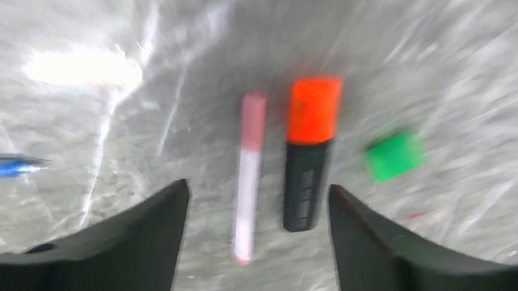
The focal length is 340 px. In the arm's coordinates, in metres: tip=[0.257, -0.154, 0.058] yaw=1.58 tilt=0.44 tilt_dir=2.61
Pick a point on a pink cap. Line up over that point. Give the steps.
Pink cap: at (253, 122)
Going straight down, the gripper lands at: (242, 141)
Error right in the image ~ 0.006 m
Error up in the image ~ 0.013 m
Image right, in the arm's axes = (cos(yaw), sin(yaw)) = (cos(1.58), sin(1.58)) = (-0.009, 1.000)
Image up, in the arm's axes = (-sin(yaw), cos(yaw)) = (-1.000, -0.009)
Move = error right * image right + error up * image up = 0.006 * (-0.009, 1.000) + 0.013 * (-1.000, -0.009) = (-0.013, 0.006) m
Goal = tip + move = (0.257, -0.154) + (-0.013, 0.006) = (0.244, -0.148) m
Length of the move = sqrt((-0.013)**2 + 0.006**2) = 0.014 m
Already lined up (within 0.02 m)? 0.014 < 0.02, so yes
